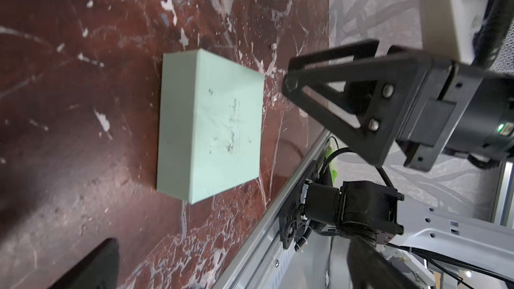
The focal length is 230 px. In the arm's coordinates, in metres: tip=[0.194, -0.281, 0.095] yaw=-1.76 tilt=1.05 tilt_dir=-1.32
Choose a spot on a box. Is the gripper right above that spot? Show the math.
Box: at (212, 92)
Going straight down, the gripper lands at: (117, 201)
Gap right in the image ≈ 0.046 m
Gap up in the image ≈ 0.063 m
Image right, in the arm's axes = (cos(yaw), sin(yaw)) = (cos(-1.76), sin(-1.76)) = (-0.188, -0.982)
Image up, in the arm's axes = (-sin(yaw), cos(yaw)) = (0.982, -0.188)
Move = gap right × image right + gap up × image up = 0.046 × (-0.188, -0.982) + 0.063 × (0.982, -0.188) = (0.053, -0.057) m
Target = tip + move = (0.194, -0.281) + (0.053, -0.057) = (0.247, -0.338) m
Distance to move = √(0.053² + (-0.057)²) = 0.078 m
Lined up (within 0.02 m)? 0.078 ≥ 0.02, so no
